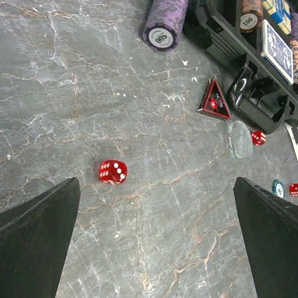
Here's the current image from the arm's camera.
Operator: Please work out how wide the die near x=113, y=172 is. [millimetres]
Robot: 24 millimetres.
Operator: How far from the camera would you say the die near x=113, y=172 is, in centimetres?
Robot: 22.2 centimetres.
